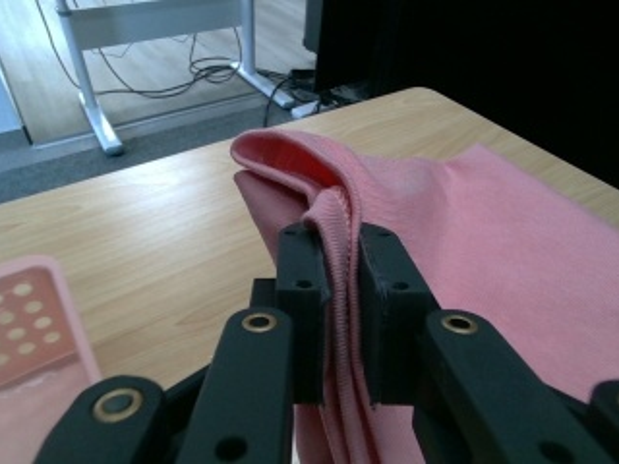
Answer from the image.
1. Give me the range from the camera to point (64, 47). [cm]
157.4 centimeters, roughly.
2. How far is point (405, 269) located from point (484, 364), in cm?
Roughly 2.7 centimeters.
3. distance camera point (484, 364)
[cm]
The depth is 6.2 centimeters.
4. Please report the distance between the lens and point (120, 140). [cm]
The depth is 161.4 centimeters.
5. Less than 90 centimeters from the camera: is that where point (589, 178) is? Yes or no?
Yes.
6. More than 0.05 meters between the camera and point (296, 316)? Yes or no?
Yes.
